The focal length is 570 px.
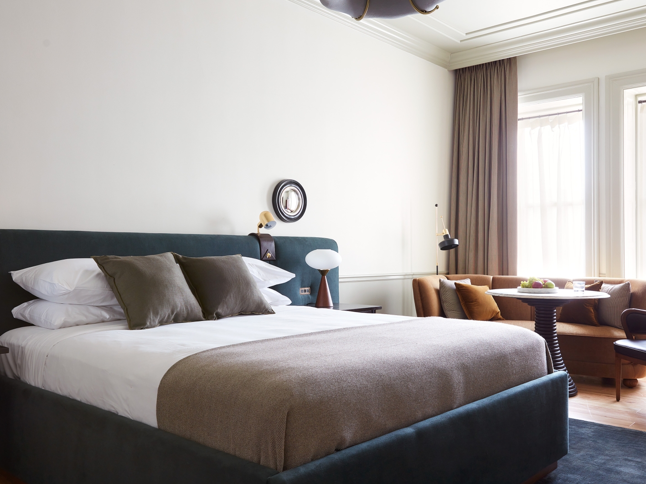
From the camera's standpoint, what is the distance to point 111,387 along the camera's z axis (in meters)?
2.02

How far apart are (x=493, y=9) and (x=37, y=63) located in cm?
366

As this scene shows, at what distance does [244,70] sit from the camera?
4179 mm

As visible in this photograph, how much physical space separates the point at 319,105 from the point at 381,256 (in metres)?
1.51

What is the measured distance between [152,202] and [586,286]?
11.8 feet

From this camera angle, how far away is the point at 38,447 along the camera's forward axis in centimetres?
231

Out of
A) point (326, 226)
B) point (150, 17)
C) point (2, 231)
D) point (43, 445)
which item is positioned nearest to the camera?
point (43, 445)

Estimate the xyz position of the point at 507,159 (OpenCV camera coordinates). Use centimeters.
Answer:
(185, -83, 572)

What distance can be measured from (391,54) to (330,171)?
1.44 metres

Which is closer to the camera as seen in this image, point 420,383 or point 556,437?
point 420,383

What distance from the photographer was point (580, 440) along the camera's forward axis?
3086mm

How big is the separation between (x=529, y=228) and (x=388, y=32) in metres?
2.41

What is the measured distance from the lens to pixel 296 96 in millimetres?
4560

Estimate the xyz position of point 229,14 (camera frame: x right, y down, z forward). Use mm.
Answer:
(-663, -1610, 4084)

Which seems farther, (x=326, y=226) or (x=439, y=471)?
(x=326, y=226)

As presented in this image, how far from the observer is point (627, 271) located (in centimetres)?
524

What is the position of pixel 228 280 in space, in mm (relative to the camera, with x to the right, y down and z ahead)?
(-522, 214, 3182)

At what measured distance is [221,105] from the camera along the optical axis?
405 centimetres

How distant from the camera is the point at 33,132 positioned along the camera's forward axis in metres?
3.14

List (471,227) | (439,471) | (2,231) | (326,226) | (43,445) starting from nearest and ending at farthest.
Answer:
(439,471), (43,445), (2,231), (326,226), (471,227)

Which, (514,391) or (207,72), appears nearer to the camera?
(514,391)

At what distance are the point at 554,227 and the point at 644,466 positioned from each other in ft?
10.8

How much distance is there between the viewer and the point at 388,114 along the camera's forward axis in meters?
5.37
